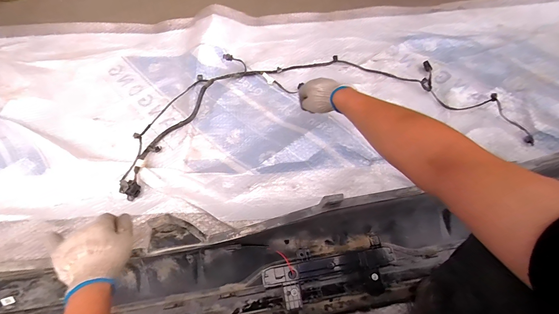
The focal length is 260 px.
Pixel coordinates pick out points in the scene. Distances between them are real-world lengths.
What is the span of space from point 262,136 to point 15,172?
0.680 metres

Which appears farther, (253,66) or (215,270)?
(253,66)

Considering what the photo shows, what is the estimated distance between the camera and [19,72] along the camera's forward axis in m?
0.854

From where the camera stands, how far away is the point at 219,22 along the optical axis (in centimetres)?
86.2

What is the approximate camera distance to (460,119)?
76.5cm

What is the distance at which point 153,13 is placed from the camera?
1058 millimetres

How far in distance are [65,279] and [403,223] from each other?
24.96 inches

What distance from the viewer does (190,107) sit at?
780 millimetres

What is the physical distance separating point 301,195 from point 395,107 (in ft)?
1.163

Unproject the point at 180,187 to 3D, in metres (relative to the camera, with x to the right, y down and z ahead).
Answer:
(-0.259, 0.081, 0.692)

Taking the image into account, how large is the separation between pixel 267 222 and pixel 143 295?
14.58 inches

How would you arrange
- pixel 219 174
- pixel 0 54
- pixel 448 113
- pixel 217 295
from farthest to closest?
1. pixel 0 54
2. pixel 448 113
3. pixel 219 174
4. pixel 217 295

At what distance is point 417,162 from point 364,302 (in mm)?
404

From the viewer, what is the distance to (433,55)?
2.750 ft

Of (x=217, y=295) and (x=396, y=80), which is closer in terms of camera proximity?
(x=217, y=295)

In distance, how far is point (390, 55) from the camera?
84.7cm

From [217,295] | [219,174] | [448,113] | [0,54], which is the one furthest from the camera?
[0,54]

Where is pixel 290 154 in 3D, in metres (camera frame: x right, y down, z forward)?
(0.028, -0.006, 0.698)

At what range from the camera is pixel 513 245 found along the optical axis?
0.232m

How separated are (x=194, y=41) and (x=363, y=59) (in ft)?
1.821

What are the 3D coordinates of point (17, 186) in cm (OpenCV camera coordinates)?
(-69.9, 7.9, 70.4)

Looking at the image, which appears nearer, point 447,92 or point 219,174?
point 219,174

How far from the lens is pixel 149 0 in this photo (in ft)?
3.500
